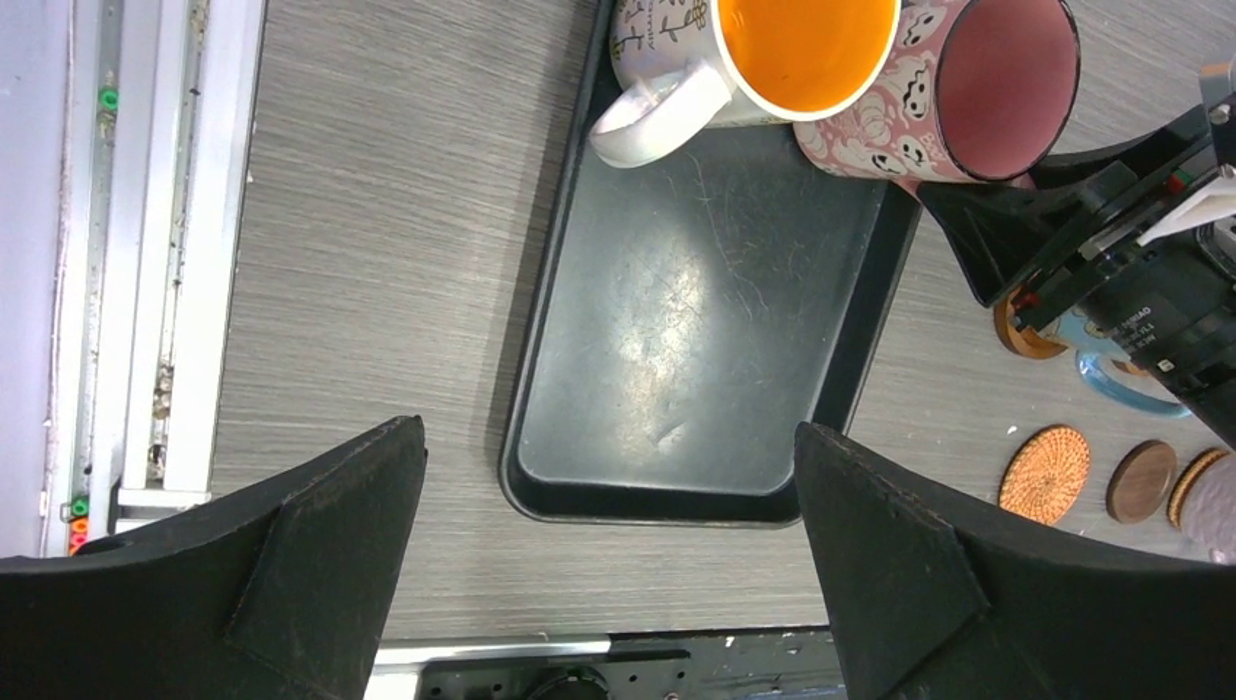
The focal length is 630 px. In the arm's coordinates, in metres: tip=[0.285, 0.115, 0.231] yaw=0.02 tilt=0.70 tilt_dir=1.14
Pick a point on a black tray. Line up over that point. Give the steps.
Black tray: pixel (728, 254)
Going straight down, the gripper lands at: (476, 291)
Error right in the image: about 0.156 m
Error up in the image: about 0.016 m
Image right, in the arm's axes = (cos(yaw), sin(yaw)) = (cos(0.02), sin(0.02)) = (1.000, 0.020)
Image up, in the arm's axes = (-sin(yaw), cos(yaw)) = (-0.020, 1.000)
Move = error right * image right + error up * image up = 0.156 * (1.000, 0.020) + 0.016 * (-0.020, 1.000) = (0.156, 0.019) m
Target = tip + move = (0.285, 0.115) + (0.156, 0.019) = (0.441, 0.134) m
Length of the move = sqrt(0.156^2 + 0.019^2) = 0.157 m
Lined up before the move (within 0.02 m)? 0.157 >= 0.02, so no
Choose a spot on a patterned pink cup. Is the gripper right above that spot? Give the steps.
Patterned pink cup: pixel (959, 117)
Going straight down, the gripper lands at: (476, 291)
Error right in the image: about 0.219 m
Error up in the image: about 0.090 m
Image right, in the arm's axes = (cos(yaw), sin(yaw)) = (cos(0.02), sin(0.02)) = (1.000, 0.020)
Image up, in the arm's axes = (-sin(yaw), cos(yaw)) = (-0.020, 1.000)
Move = error right * image right + error up * image up = 0.219 * (1.000, 0.020) + 0.090 * (-0.020, 1.000) = (0.217, 0.094) m
Target = tip + move = (0.285, 0.115) + (0.217, 0.094) = (0.502, 0.209) m
Length of the move = sqrt(0.217^2 + 0.094^2) = 0.236 m
Lined up (within 0.02 m)? 0.236 >= 0.02, so no
